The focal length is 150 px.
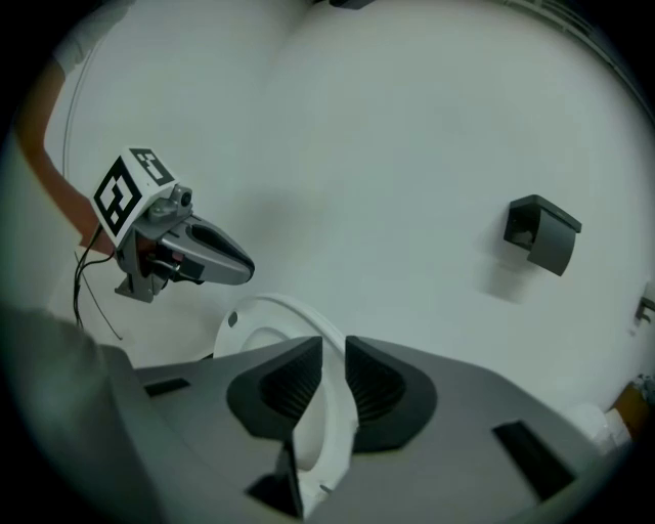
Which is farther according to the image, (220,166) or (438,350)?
(220,166)

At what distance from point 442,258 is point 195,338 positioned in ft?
3.803

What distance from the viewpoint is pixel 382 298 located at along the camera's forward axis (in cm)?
42.9

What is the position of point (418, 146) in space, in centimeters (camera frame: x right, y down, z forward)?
(23.1, -30.4, 31.8)

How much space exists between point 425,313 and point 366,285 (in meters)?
0.186

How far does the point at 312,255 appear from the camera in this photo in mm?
510

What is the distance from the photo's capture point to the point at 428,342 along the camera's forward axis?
38.2 centimetres

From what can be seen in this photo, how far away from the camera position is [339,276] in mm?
479

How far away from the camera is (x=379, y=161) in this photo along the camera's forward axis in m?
0.370

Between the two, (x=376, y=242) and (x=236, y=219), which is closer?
(x=376, y=242)

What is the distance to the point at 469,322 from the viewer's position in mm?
323

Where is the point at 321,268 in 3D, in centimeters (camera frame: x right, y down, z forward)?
(-2.7, 2.1, 50.2)

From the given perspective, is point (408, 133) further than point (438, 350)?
No

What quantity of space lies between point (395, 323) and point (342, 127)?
0.628m

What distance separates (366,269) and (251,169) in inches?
25.84

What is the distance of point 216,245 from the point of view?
184 mm

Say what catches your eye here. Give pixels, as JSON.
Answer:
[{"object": "toilet seat", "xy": [296, 310]}]

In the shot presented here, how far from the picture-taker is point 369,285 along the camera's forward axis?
1.442ft
